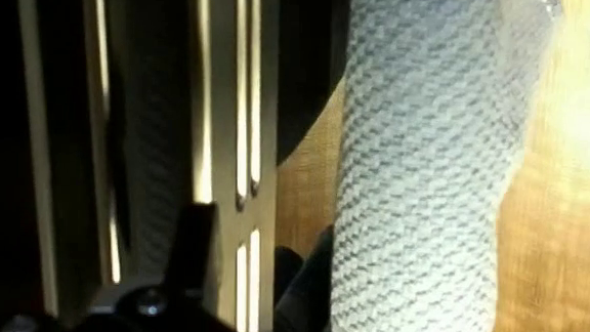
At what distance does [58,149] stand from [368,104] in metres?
0.086

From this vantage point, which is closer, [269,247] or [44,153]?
[44,153]

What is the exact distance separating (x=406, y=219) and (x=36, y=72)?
106 millimetres

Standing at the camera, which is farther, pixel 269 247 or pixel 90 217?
pixel 269 247

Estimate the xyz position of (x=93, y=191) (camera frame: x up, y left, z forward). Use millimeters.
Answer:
(-5, 44, 162)

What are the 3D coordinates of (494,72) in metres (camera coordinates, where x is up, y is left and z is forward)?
(0.026, -0.054, 0.205)

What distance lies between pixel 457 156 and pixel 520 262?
3.156ft

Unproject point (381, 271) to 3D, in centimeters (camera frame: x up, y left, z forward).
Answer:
(-3.1, -2.5, 21.9)

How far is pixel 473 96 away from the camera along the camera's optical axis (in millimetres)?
199

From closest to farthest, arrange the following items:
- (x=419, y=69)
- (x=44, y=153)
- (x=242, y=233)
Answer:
(x=44, y=153) → (x=419, y=69) → (x=242, y=233)

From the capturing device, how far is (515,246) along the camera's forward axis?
1.103m

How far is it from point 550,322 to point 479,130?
1.005m

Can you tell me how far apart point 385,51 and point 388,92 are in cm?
1.1

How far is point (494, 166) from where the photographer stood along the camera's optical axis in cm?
21.4

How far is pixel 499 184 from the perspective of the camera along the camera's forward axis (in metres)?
0.220

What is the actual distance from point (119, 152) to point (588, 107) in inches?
37.80

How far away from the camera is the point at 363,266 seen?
0.735 feet

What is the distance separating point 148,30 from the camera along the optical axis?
166 millimetres

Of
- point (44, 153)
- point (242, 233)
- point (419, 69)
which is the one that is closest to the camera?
point (44, 153)

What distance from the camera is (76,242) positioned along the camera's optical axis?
16.6cm

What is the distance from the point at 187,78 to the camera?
0.189 meters

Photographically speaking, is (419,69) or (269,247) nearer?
(419,69)

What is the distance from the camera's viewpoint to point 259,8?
9.53 inches
